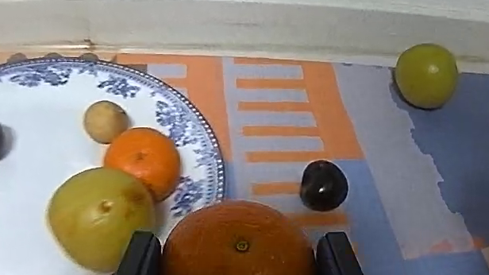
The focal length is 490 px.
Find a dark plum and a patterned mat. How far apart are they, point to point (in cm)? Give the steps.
Dark plum: at (324, 185), depth: about 26.1 cm
Patterned mat: at (483, 137), depth: about 33.8 cm
Gap across the image: about 14.1 cm
Depth gap = 33.8 - 26.1 = 7.7 cm
Distance = sqrt(gap across the image^2 + depth gap^2) = sqrt(14.1^2 + 7.7^2) = 16.1 cm
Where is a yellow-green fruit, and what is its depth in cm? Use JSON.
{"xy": [102, 217], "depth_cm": 19.8}
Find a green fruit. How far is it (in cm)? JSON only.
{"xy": [425, 75], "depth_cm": 33.5}
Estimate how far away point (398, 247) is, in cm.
25.5
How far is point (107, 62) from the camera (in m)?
0.34
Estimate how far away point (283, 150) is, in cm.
30.7
